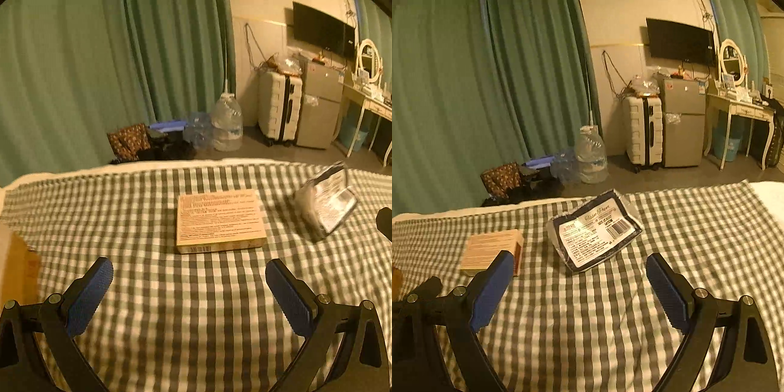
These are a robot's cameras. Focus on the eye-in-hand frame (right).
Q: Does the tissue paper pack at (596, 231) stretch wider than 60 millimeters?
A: Yes.
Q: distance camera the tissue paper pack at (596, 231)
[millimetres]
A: 262 millimeters.
